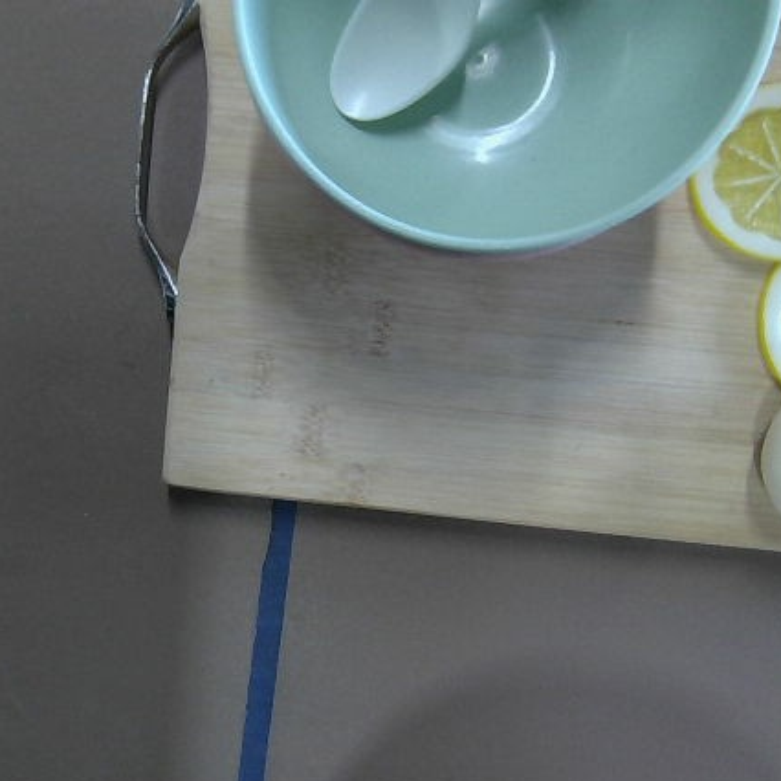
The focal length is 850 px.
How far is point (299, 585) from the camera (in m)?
0.31
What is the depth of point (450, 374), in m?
0.29
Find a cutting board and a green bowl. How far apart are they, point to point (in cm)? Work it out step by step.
Cutting board: pixel (580, 389), depth ≈ 29.1 cm
Green bowl: pixel (583, 109), depth ≈ 25.5 cm
Gap across the image ≈ 8.3 cm
Depth gap = 29.1 − 25.5 = 3.6 cm
Distance = √(gap across the image² + depth gap²) = √(8.3² + 3.6²) = 9.0 cm
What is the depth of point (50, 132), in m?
0.30
